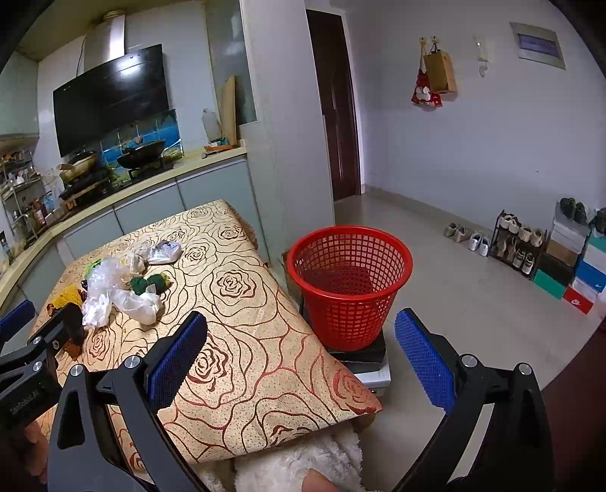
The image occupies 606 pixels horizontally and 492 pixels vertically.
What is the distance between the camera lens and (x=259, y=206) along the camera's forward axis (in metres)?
1.262

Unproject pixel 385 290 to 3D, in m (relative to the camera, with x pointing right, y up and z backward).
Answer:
(0.115, -0.057, -0.299)

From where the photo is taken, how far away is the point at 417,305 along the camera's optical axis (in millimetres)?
1052

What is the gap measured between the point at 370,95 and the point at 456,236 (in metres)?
1.489

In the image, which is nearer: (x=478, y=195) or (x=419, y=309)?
(x=419, y=309)

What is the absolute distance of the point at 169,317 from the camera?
29.0 cm

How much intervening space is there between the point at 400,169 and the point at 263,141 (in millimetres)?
1539

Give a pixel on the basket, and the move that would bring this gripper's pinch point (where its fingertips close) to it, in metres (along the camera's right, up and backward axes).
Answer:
[348,280], offset (0.101, -0.032, -0.367)

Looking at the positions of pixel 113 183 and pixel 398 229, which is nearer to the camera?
pixel 113 183

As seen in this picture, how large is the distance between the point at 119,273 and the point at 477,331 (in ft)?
4.301

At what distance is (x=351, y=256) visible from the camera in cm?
47.6

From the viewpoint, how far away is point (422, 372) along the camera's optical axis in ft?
0.252

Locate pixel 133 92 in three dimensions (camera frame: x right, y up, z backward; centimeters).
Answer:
(-107.1, 99.5, -93.2)

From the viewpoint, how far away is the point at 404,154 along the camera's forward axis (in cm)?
183.3

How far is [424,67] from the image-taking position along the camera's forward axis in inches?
46.49

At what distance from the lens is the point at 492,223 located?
1326mm

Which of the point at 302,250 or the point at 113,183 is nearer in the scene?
the point at 302,250

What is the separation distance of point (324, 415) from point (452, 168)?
6.280 feet
